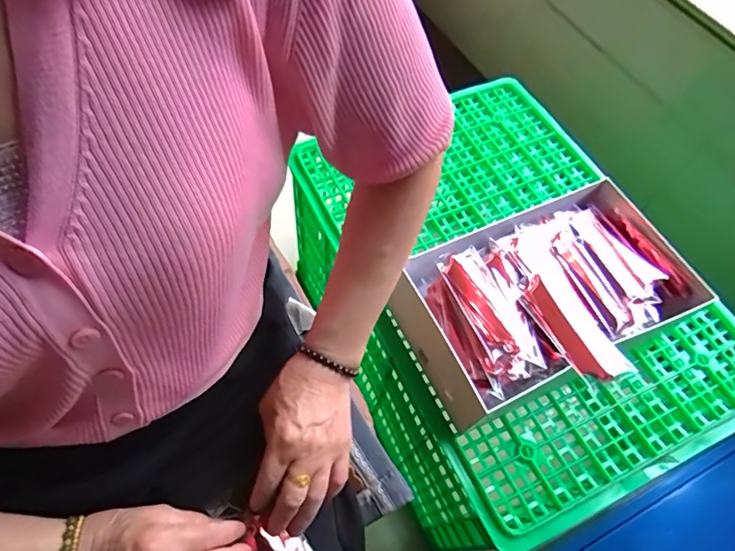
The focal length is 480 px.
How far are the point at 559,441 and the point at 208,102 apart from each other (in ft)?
1.82

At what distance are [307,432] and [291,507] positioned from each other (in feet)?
0.19

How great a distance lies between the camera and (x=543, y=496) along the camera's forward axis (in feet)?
1.83

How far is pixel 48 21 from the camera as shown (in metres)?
0.17

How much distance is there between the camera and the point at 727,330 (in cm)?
67.4

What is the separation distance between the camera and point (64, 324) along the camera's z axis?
0.706ft

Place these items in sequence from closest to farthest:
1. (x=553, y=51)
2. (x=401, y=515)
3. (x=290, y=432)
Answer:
(x=290, y=432) → (x=401, y=515) → (x=553, y=51)

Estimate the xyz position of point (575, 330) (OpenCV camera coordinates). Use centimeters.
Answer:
(22.9, 6.2, 54.7)

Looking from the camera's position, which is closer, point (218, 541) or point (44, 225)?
point (44, 225)

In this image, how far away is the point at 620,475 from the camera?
1.888 feet

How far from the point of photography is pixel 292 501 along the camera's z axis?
36.5 centimetres

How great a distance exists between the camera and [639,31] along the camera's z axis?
3.451 ft

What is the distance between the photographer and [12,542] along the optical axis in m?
0.31

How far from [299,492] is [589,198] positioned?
535mm

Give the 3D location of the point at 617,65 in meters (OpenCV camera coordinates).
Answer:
(0.562, -0.472, 1.140)

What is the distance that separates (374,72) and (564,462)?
500 millimetres

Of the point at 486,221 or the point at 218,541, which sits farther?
the point at 486,221

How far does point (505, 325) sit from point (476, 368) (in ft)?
0.19

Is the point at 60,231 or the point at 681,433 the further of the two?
the point at 681,433

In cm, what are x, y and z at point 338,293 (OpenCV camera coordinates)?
(-2.4, 1.5, 39.3)

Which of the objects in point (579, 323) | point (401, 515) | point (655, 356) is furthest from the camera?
point (401, 515)

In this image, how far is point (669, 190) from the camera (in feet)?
3.75

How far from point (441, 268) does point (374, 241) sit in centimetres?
23.3
